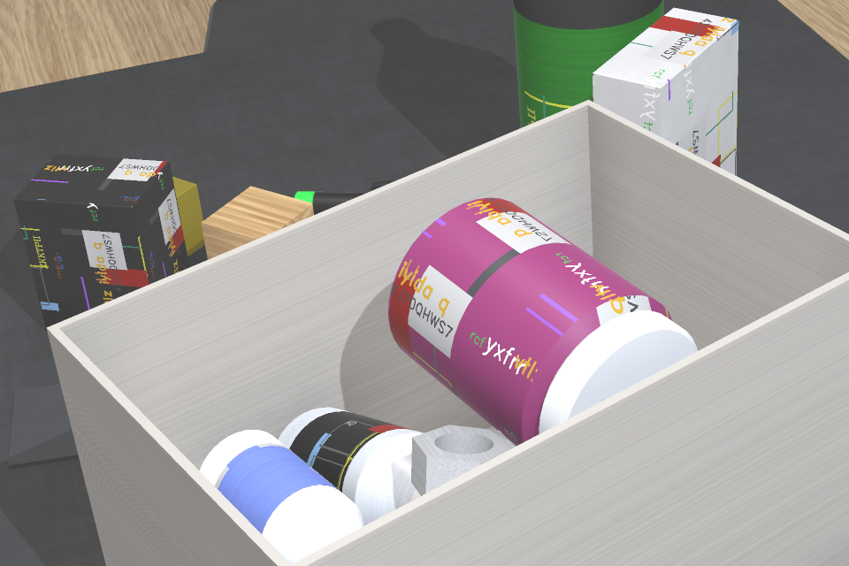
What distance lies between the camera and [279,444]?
0.77 m

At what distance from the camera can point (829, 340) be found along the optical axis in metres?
0.72

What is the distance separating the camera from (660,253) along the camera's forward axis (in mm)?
854

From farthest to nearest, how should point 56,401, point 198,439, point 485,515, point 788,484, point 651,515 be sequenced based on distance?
point 56,401
point 198,439
point 788,484
point 651,515
point 485,515

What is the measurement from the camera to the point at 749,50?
1271 millimetres

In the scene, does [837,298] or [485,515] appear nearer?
[485,515]

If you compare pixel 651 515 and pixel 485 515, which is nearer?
pixel 485 515

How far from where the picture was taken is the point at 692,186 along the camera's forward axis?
0.81 metres

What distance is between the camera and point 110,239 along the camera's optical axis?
38.57 inches

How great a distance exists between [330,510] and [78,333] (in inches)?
5.26

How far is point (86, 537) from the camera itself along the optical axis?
873mm

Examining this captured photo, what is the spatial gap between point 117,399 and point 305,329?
146 millimetres

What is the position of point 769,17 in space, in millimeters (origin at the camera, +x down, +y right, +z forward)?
(-205, 267, 1316)

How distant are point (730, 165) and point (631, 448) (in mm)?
337

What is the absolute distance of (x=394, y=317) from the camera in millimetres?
755

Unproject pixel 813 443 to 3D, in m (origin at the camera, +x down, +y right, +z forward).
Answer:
(0.070, 0.169, 0.744)

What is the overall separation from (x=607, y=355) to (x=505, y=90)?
0.60m

